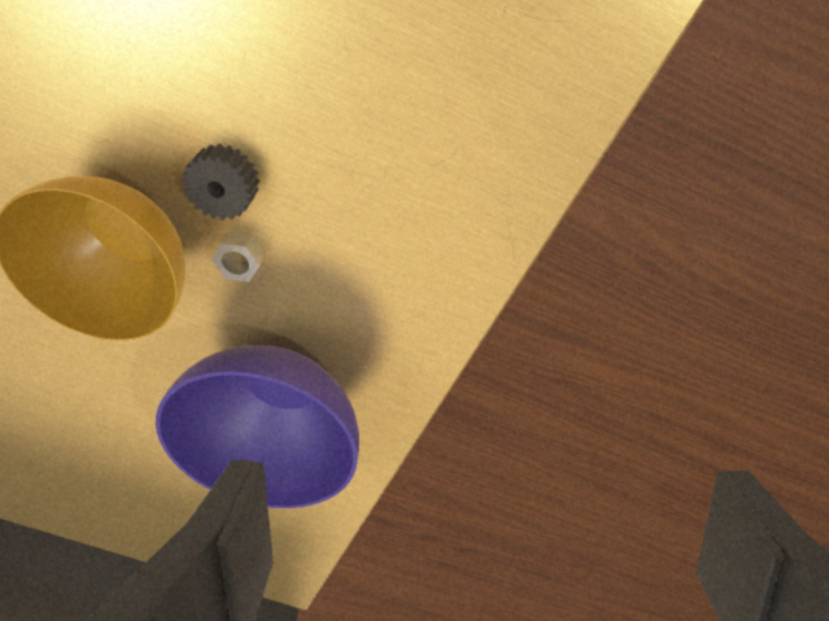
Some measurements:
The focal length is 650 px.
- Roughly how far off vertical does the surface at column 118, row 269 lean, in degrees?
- About 44 deg.
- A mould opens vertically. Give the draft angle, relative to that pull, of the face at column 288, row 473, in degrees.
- About 22 deg.
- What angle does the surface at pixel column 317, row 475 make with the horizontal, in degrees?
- About 72 deg.
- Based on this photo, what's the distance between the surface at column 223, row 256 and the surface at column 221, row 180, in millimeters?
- About 56 millimetres.
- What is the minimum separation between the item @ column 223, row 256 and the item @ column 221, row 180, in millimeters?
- About 18 millimetres.
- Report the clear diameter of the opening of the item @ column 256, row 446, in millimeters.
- About 125 millimetres.
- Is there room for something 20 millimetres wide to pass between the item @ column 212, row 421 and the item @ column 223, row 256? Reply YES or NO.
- YES.
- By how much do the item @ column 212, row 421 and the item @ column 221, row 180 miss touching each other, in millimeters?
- About 81 millimetres.
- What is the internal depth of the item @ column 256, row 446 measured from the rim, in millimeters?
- About 60 millimetres.
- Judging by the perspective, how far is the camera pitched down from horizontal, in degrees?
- About 52 deg.
